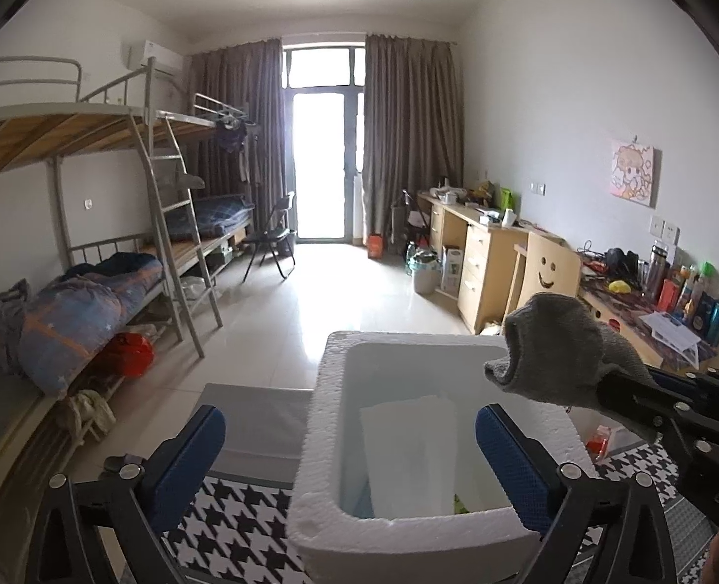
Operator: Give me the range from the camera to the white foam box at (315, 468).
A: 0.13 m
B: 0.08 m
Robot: A
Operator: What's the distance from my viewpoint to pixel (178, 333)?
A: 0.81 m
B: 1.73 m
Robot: B
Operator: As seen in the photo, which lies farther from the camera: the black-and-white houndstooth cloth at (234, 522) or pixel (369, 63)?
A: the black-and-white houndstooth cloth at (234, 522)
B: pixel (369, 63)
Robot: B
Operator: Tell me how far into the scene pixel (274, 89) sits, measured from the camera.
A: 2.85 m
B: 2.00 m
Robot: A
